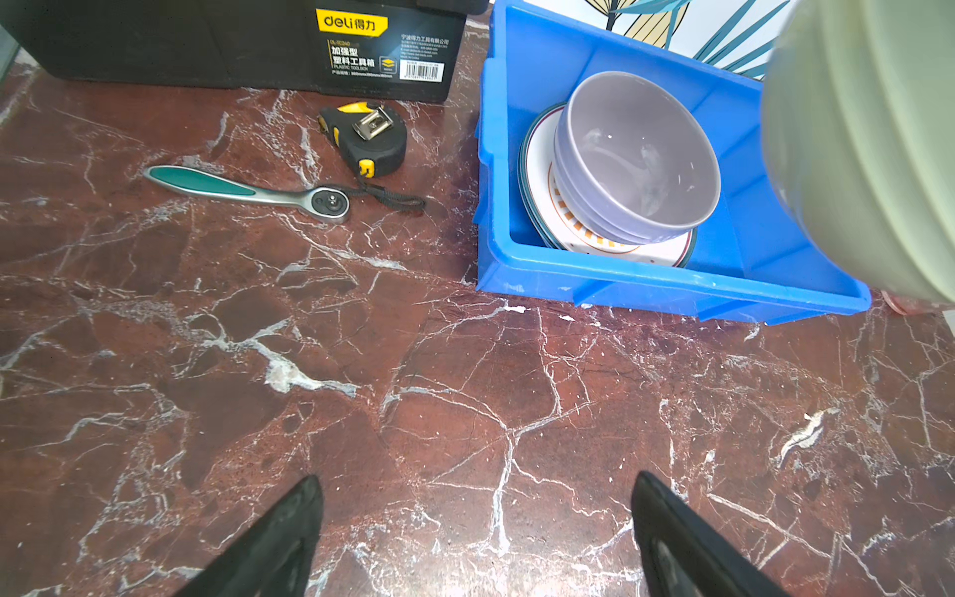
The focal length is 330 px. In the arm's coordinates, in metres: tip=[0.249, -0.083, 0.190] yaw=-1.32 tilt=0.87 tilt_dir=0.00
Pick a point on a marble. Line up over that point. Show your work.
Marble: at (466, 386)
Going straight down, the gripper lands at: (405, 456)
Error right in the picture ≈ 0.047 m
Error up in the picture ≈ 0.050 m
Picture right, in the arm's axes = (cos(yaw), sin(yaw)) = (cos(-1.32), sin(-1.32)) = (0.248, -0.969)
Picture up, in the arm's axes = (-sin(yaw), cos(yaw)) = (0.969, 0.248)
Move = error right · picture right + error up · picture up = 0.047 · (0.248, -0.969) + 0.050 · (0.969, 0.248) = (0.060, -0.033) m
Goal = tip + move = (0.249, -0.083) + (0.060, -0.033) = (0.309, -0.116) m
Distance to move = √(0.060² + (-0.033)²) = 0.068 m
Lined up before the move (within 0.02 m)? 0.068 ≥ 0.02, so no
